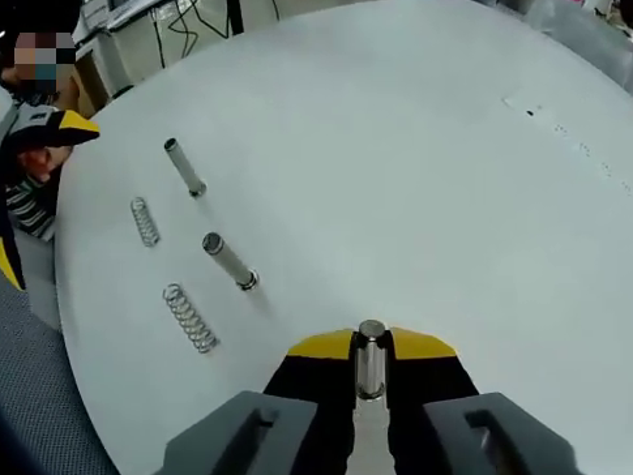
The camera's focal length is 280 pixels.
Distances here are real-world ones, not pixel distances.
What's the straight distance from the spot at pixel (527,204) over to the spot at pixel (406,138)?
130 mm
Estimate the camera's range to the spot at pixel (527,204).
190 mm
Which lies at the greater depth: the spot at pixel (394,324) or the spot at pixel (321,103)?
the spot at pixel (321,103)
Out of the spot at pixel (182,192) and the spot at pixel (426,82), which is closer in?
the spot at pixel (182,192)
